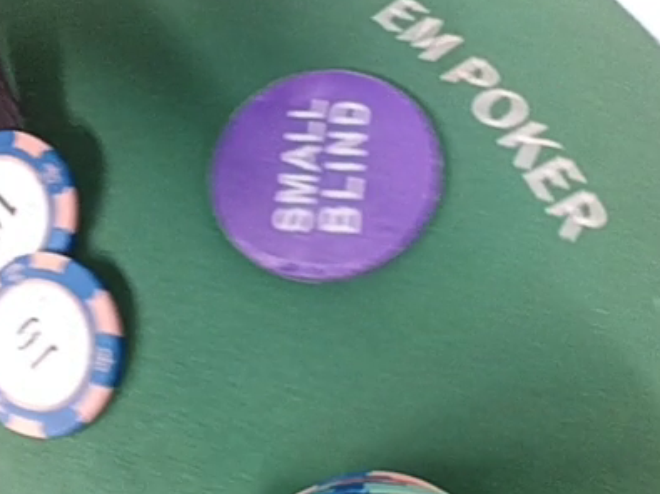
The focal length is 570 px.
gripper aperture needed for the purple disc? Report lengths in cm. 4.7
The purple disc — depth? Report lengths in cm. 11.4
